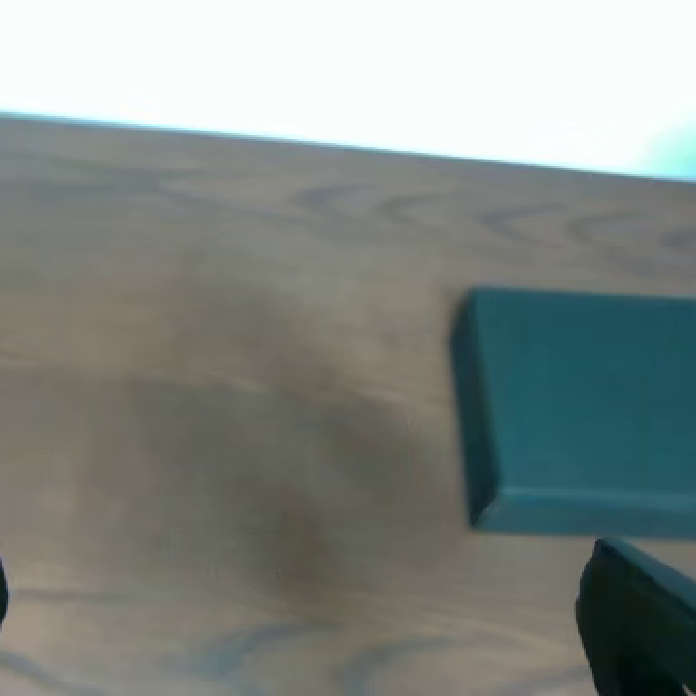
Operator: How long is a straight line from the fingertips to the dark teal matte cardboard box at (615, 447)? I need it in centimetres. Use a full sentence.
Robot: The dark teal matte cardboard box lies roughly 42.0 centimetres from the fingertips.
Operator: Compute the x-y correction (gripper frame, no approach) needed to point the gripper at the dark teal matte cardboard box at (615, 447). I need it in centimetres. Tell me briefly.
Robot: It's 23.3 centimetres right and 18.5 centimetres down.
